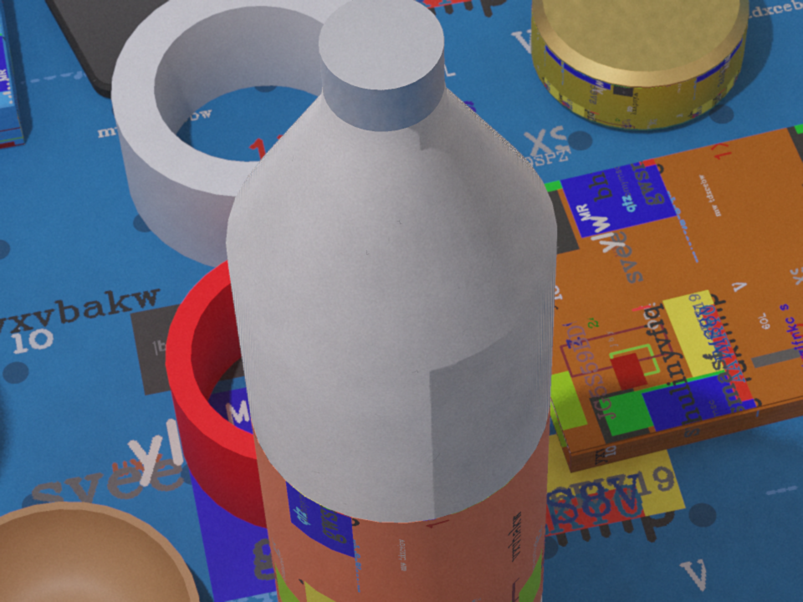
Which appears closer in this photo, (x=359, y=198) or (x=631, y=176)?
(x=359, y=198)

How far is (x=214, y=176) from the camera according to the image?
89.5 centimetres

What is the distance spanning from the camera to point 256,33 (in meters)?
0.954

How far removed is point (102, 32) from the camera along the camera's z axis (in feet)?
3.242

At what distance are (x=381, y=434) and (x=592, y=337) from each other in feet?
0.837

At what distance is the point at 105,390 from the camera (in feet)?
2.954

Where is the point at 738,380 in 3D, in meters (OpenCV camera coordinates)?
(0.121, 0.029, 0.880)

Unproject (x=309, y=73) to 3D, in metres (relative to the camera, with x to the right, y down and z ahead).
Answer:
(-0.036, -0.090, 0.967)

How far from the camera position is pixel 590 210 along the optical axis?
0.925 m

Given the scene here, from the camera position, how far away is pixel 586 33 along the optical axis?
0.946 m

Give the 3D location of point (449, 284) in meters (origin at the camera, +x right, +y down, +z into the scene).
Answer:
(0.012, -0.004, 0.616)

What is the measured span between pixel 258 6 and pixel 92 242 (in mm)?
111

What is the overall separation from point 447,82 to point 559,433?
0.558ft

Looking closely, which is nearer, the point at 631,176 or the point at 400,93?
the point at 400,93

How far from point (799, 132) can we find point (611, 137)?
0.073 meters

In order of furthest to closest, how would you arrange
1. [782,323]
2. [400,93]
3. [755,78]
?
1. [755,78]
2. [782,323]
3. [400,93]

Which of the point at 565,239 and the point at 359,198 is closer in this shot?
the point at 359,198

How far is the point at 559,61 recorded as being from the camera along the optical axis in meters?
0.946

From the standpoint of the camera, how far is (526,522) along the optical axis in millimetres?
729

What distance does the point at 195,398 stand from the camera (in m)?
0.841

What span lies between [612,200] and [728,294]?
6.0 cm

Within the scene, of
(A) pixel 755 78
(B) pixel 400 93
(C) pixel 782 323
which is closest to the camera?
(B) pixel 400 93
